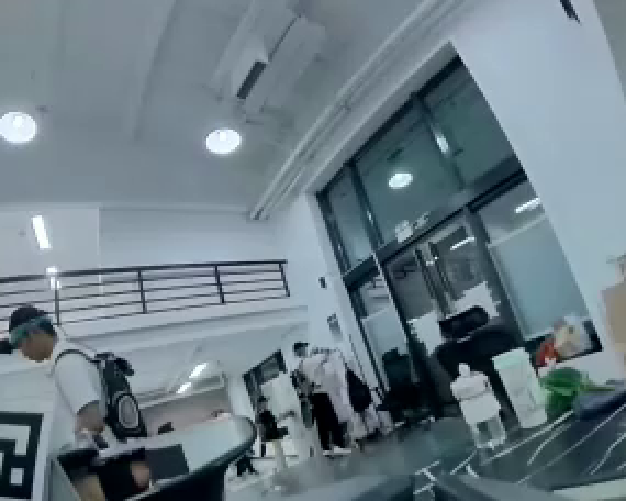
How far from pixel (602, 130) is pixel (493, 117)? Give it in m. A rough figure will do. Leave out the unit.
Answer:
1.4
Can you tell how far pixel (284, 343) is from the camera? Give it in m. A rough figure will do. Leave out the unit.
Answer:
5.9
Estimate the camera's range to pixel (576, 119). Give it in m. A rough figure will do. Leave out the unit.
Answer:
2.5
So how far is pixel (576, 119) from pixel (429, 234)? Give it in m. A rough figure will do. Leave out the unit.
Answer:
2.3
